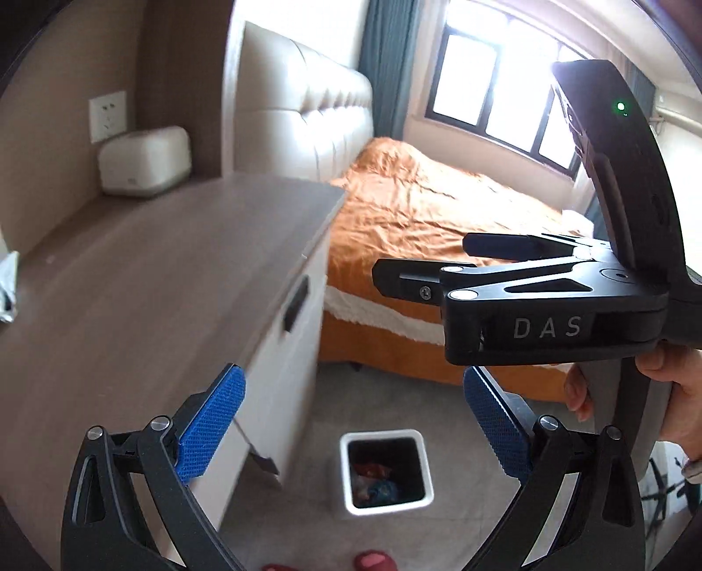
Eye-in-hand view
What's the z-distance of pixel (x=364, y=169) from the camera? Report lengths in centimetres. I'd say 132.5 cm.
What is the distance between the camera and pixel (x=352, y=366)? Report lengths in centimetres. It's roughly 106.8 cm from the lens.
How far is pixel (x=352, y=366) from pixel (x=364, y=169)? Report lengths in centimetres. roughly 98.4 cm
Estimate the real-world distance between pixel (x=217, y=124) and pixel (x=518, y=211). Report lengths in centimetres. Looks like 168.9 cm.
